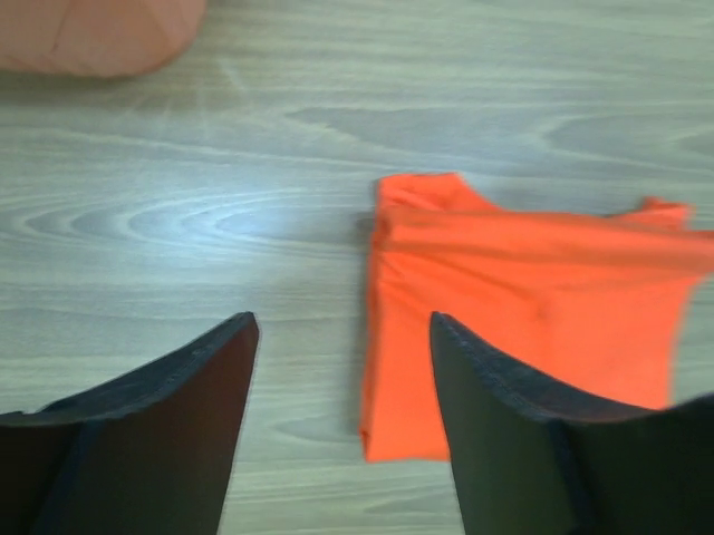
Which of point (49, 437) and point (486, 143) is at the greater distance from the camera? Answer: Point (486, 143)
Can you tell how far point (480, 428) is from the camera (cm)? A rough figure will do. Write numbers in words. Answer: Nine centimetres
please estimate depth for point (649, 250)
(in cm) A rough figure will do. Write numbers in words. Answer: Twenty-nine centimetres
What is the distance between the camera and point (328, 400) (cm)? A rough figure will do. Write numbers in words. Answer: Thirty-two centimetres
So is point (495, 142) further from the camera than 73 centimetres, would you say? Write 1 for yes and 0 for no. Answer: 0
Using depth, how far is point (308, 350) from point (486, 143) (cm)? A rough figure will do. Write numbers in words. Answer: Twenty centimetres
